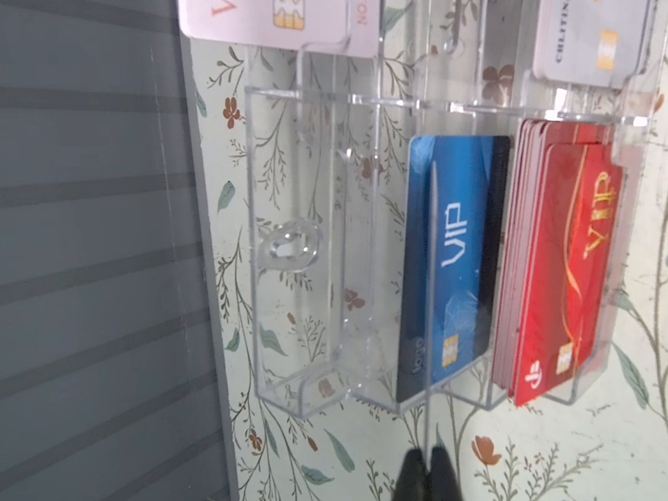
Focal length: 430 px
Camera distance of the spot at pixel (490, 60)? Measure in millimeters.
173 mm
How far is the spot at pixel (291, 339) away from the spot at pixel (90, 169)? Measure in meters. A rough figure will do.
0.18 m
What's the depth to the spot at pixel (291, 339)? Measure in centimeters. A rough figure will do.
32 cm
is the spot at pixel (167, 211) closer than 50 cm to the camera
yes
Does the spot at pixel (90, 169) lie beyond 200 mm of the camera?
yes
